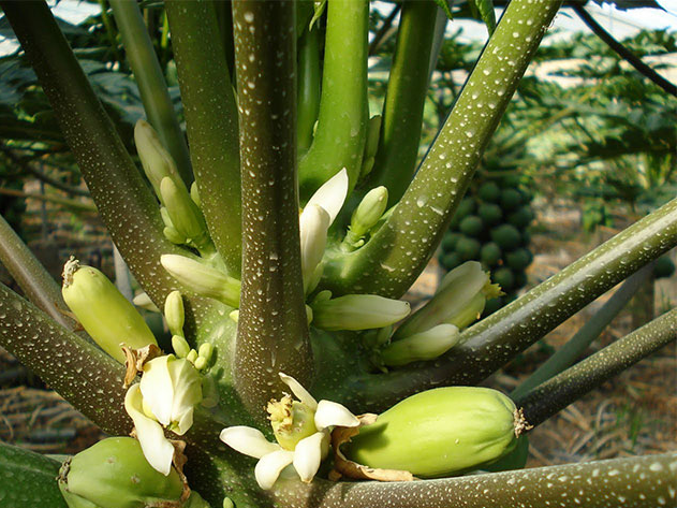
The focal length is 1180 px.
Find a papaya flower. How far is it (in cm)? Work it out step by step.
Location: (291, 435)
Opposite edges: (248, 455), (342, 406)
Size in the image = √((342 - 248)² + (455 - 406)²) = 106 px
Actual size ≈ 4.9 cm
Distance from the camera = focal length × actual size / size in the image = 1180 × 4.9 / 106 = 54.5 cm
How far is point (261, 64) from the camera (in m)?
0.435
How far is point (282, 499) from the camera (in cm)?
56.6
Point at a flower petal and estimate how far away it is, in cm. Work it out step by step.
Location: (148, 433)
Opposite edges: (129, 388), (167, 473)
Size in the image = √((167 - 129)² + (473 - 388)²) = 93 px
Actual size ≈ 4.2 cm
Distance from the camera = focal length × actual size / size in the image = 1180 × 4.2 / 93 = 53.3 cm
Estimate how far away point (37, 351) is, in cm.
55.2
